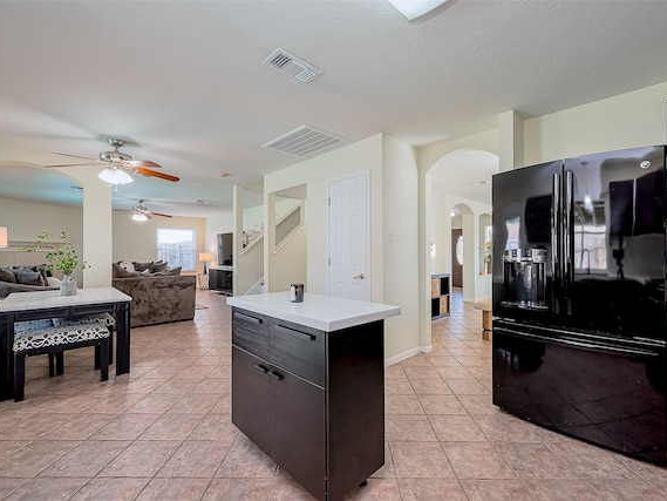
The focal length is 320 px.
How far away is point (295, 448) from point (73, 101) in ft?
10.7

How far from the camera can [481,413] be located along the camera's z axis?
8.17 feet

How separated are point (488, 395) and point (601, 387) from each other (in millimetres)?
952

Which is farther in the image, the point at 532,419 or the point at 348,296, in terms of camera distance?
the point at 348,296

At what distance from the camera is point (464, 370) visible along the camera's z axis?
11.2ft

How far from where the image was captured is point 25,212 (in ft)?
28.0

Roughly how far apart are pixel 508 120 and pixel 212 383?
3.71 m

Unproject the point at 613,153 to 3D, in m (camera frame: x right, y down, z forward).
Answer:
(1.76, -0.61, 1.98)

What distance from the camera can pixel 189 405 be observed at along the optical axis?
2.67m

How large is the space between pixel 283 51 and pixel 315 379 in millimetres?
1979

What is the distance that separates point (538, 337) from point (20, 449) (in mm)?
3479

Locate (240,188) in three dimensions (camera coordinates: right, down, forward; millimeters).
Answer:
(-1888, -1275, 6681)

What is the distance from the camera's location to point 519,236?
7.83 feet

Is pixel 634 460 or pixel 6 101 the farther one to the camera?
pixel 6 101

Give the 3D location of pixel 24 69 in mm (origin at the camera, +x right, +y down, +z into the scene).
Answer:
(-2179, -1274, 2343)

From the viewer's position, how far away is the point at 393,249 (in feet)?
12.1

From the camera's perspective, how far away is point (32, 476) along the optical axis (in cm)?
183

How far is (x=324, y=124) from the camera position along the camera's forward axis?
3306 mm

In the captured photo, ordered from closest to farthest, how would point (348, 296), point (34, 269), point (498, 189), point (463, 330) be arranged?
point (498, 189), point (348, 296), point (463, 330), point (34, 269)

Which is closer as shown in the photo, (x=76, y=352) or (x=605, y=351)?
(x=605, y=351)

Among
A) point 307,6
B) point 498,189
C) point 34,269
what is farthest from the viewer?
point 34,269

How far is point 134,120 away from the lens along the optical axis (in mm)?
3226

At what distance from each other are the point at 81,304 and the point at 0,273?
2765mm
